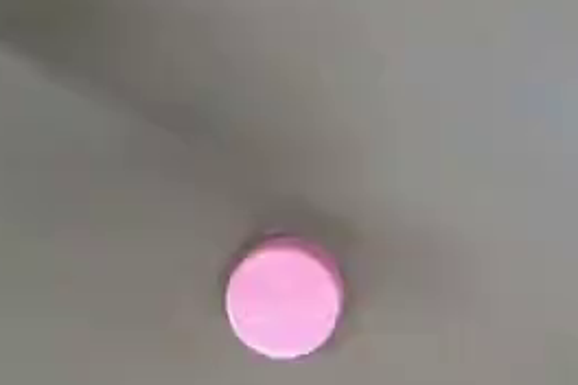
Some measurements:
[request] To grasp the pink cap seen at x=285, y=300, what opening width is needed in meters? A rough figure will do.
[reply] 0.04
